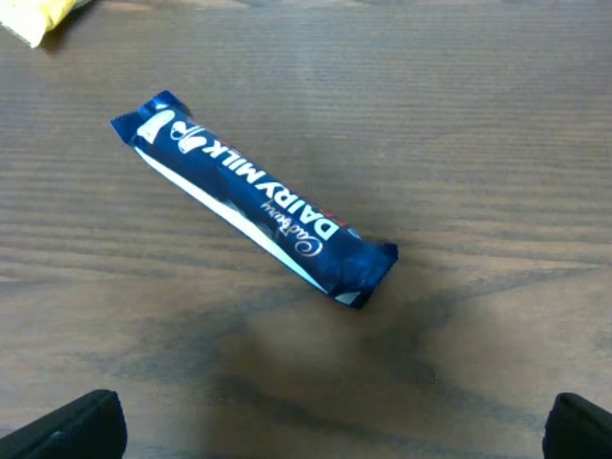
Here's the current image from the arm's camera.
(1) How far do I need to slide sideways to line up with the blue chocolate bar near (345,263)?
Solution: right 0.7 centimetres
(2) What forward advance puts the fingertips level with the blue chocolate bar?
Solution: 9.9 centimetres
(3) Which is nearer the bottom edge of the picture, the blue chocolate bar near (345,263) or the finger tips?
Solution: the finger tips
